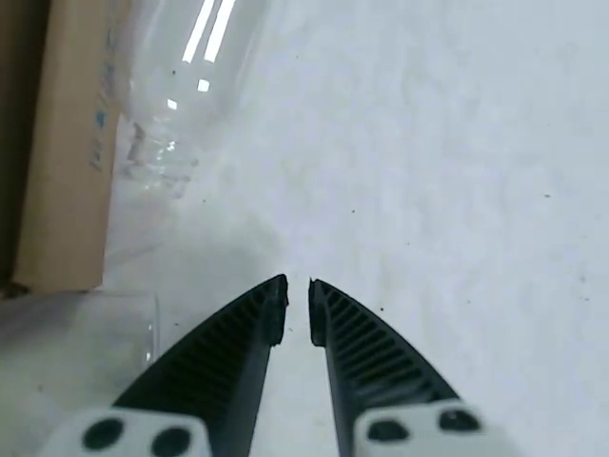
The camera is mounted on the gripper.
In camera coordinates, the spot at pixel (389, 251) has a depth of 0.21 m.
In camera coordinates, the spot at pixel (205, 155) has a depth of 0.18 m.
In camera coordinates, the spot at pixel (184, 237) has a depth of 0.18 m.
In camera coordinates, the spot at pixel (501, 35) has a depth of 0.24 m.
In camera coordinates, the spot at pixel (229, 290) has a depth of 0.18 m.
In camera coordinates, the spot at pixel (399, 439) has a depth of 0.08 m.
